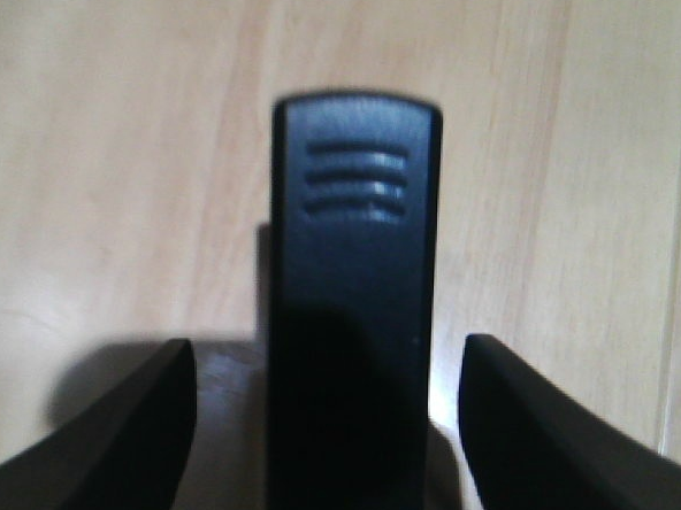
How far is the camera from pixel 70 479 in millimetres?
69

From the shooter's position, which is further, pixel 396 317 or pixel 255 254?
pixel 255 254

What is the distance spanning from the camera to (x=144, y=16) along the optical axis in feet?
0.642

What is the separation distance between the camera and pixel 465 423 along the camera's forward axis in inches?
4.68

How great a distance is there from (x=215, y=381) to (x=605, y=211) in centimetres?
14.2

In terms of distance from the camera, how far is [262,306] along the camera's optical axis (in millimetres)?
180

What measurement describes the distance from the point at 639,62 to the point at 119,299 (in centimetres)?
20.2

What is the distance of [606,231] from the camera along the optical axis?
197 millimetres

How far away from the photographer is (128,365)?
0.586 ft

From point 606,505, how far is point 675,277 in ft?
0.503

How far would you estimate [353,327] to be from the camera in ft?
0.361

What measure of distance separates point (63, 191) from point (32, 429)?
2.93 inches

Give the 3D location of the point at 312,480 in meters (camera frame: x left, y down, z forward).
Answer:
(0.005, 0.044, 0.113)

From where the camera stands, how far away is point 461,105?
0.207m

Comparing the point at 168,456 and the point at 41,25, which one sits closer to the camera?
the point at 168,456

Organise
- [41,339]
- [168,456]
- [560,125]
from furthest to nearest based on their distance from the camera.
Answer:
[560,125] > [41,339] > [168,456]

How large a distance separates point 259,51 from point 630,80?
135mm

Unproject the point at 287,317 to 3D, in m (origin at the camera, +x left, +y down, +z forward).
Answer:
(0.010, 0.012, 0.110)

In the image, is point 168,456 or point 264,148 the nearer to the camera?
point 168,456

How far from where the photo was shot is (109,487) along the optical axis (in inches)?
2.89

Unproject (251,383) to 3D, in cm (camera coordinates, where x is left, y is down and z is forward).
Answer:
(2.8, 4.1, 18.2)

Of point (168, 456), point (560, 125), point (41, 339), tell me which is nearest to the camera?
point (168, 456)

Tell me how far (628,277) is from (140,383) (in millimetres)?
162
